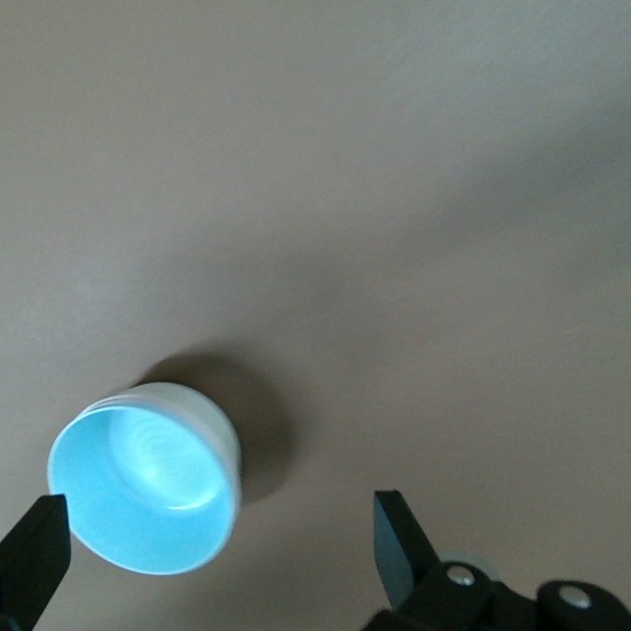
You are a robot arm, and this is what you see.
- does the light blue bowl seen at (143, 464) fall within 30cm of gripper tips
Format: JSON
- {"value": true}
